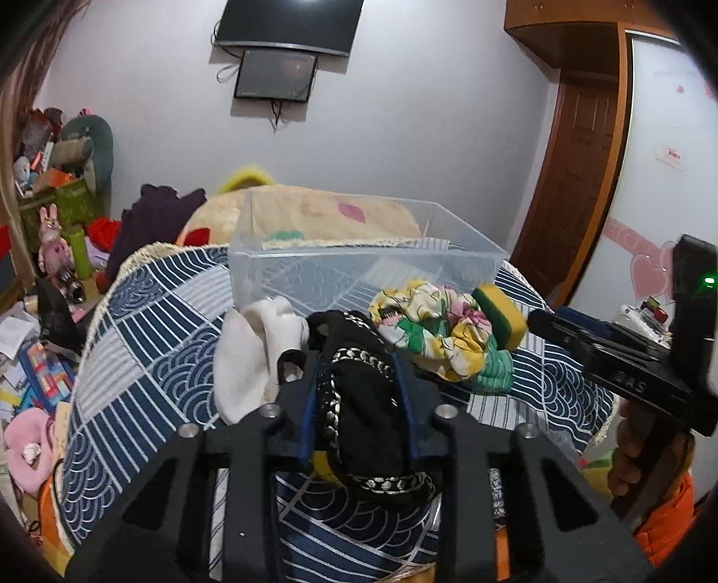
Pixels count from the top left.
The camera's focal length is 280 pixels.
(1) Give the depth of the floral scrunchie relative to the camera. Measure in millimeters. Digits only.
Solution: 184
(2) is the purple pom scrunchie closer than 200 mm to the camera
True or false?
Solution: not in view
